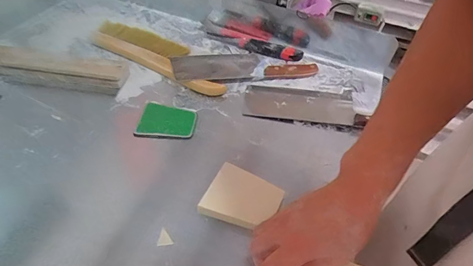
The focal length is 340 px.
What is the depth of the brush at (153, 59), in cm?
71.0
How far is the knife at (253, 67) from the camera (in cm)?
70.8
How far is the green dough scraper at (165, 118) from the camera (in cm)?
59.1
